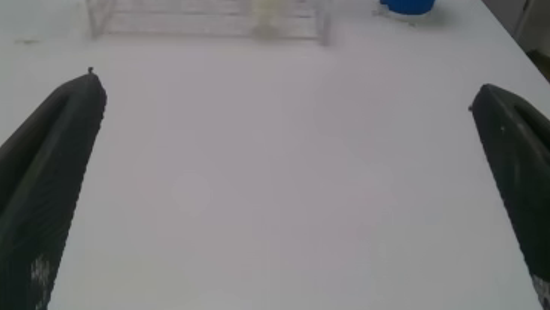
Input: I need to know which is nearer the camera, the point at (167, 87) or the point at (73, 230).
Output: point at (73, 230)
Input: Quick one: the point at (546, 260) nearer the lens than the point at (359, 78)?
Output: Yep
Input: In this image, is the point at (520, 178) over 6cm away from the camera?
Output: Yep
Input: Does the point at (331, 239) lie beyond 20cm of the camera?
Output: Yep
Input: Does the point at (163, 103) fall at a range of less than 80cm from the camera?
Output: Yep
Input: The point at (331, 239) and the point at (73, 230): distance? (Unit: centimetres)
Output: 16.4
